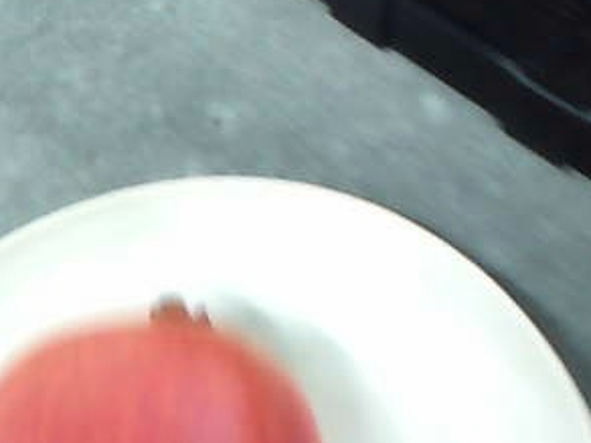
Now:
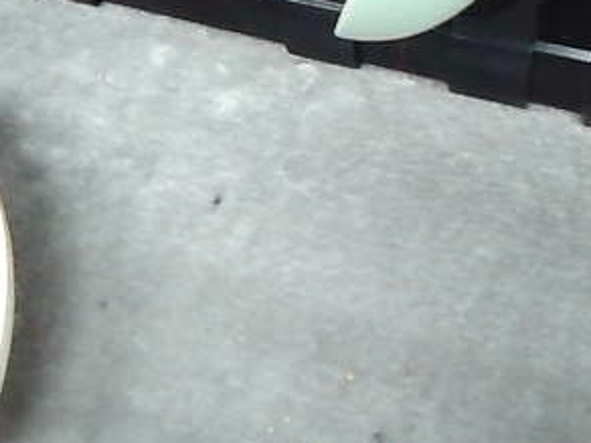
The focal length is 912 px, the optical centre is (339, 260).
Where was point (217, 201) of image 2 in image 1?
out of view
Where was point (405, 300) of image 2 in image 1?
out of view
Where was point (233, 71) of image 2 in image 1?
out of view
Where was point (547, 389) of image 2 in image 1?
out of view
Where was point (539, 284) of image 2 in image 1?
out of view
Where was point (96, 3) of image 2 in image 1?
out of view
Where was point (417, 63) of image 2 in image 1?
out of view
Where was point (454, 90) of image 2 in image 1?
out of view
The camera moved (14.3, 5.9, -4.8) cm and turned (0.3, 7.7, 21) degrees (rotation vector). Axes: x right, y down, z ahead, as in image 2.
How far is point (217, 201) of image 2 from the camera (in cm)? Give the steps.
In image 1: out of view, so can't triangulate
Depth by eye ~ 26.3 cm
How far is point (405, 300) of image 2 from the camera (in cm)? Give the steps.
In image 1: out of view, so can't triangulate
Depth by eye ~ 24.1 cm
